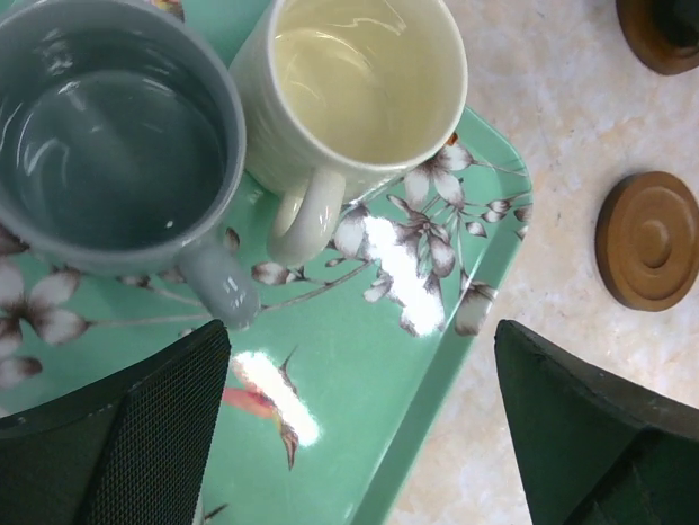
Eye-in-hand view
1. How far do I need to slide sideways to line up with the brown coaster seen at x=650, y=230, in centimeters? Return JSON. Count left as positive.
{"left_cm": -22.6}
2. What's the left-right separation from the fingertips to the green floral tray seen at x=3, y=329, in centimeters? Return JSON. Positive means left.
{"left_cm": 16.5}
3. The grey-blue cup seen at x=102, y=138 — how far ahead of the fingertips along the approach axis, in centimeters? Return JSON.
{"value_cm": 11.7}
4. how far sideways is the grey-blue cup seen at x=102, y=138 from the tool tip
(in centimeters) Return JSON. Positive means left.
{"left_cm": 12.5}
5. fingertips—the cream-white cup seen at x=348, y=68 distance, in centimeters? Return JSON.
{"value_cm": 18.4}
